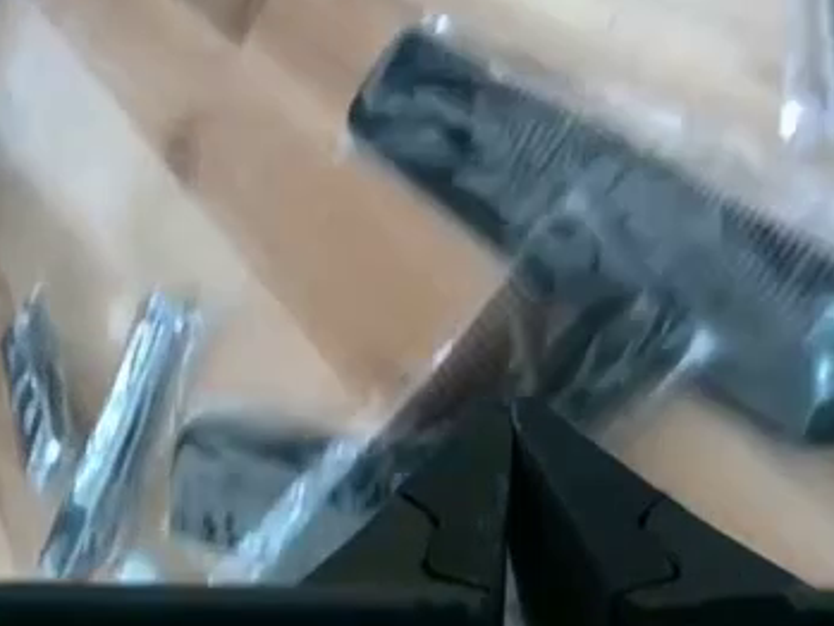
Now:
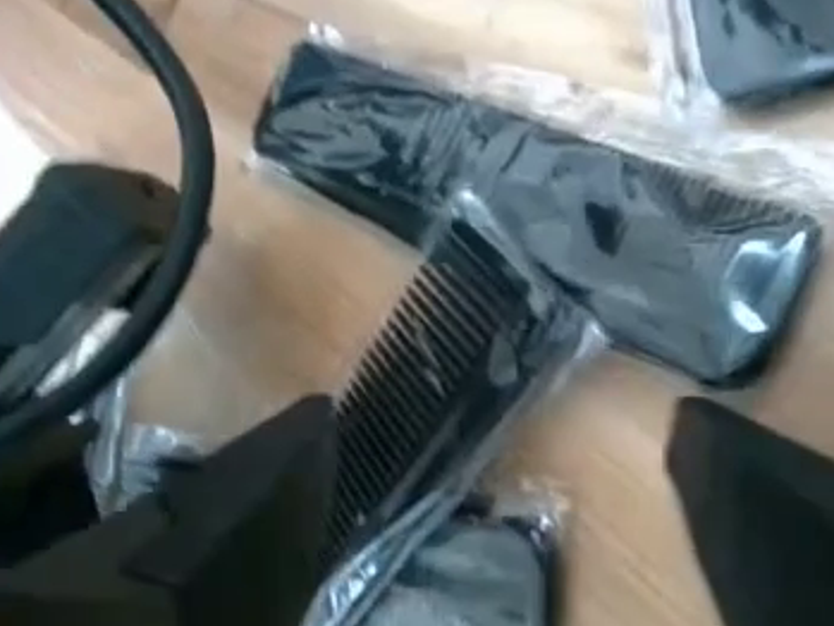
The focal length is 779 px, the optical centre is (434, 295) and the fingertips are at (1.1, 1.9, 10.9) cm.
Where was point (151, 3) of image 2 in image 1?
out of view
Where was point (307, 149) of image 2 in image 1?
[402, 142]
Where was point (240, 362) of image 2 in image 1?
[316, 337]
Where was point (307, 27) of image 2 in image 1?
[418, 17]
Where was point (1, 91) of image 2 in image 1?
[86, 52]
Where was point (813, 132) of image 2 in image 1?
out of view
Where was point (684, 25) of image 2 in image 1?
[826, 45]
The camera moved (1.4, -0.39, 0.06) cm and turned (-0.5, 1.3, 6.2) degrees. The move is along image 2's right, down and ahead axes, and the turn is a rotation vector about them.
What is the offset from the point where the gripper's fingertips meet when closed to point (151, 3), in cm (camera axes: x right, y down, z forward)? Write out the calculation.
In image 1: out of view, so can't triangulate
Depth ≈ 22.4 cm
Right of the camera = (x - centre x) · depth / focal length = (151 - 434) · 22.4 / 779 = -8.1 cm
Down from the camera = (y - centre y) · depth / focal length = (3 - 295) · 22.4 / 779 = -8.4 cm
Offset = (right, down, depth) - fingertips = (-8.1, -8.4, 22.4) - (1.1, 1.9, 10.9) = (-9.2, -10.3, 11.5) cm
Between the fingers? no
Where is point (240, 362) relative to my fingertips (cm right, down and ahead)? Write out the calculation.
In image 1: (316, 337)
Lens distortion: small
With the camera's turn undone = (316, 337) rotated by (0.5, -1.3, -6.2) degrees = (303, 344)
Disparity in x = 303 - 240 = 63 px
Pixels from centre = 303 - 434 = -131 px
Depth = (focal length · move right - pixels from centre · move ahead) / disparity = (779 · 1.4 - (-131) · 0.06) / 63 = (1090.6 - (-7.86)) / 63 = 1098.46 / 63 = 17.4 cm
Right of the camera = (x - centre x) · depth / focal length = (240 - 434) · 17.4 / 779 = -4.3 cm
Down from the camera = (y - centre y) · depth / focal length = (362 - 295) · 17.4 / 779 = 1.5 cm
Offset = (right, down, depth) - fingertips = (-4.3, 1.5, 17.4) - (1.1, 1.9, 10.9) = (-5.4, -0.4, 6.5) cm
Between the fingers? no
